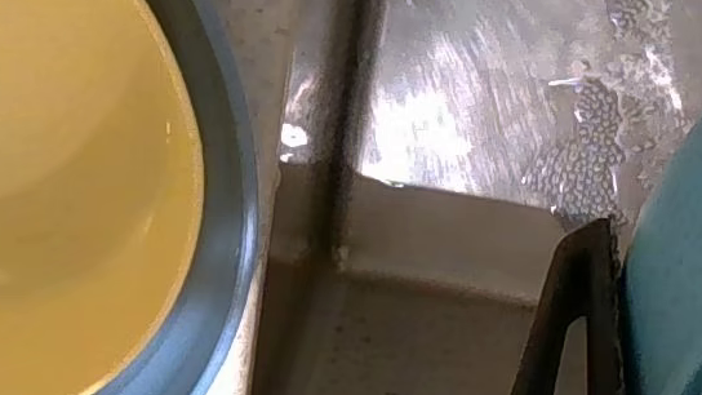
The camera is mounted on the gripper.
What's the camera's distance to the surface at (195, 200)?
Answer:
17.7 centimeters or so.
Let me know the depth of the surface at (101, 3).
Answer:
It's 19.0 centimeters away.
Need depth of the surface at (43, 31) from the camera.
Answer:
Around 19.5 centimeters.
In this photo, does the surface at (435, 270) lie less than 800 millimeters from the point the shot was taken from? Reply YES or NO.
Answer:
YES.
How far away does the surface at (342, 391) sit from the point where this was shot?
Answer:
I'd estimate 33.8 centimeters.
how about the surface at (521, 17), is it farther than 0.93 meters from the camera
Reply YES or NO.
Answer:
NO.
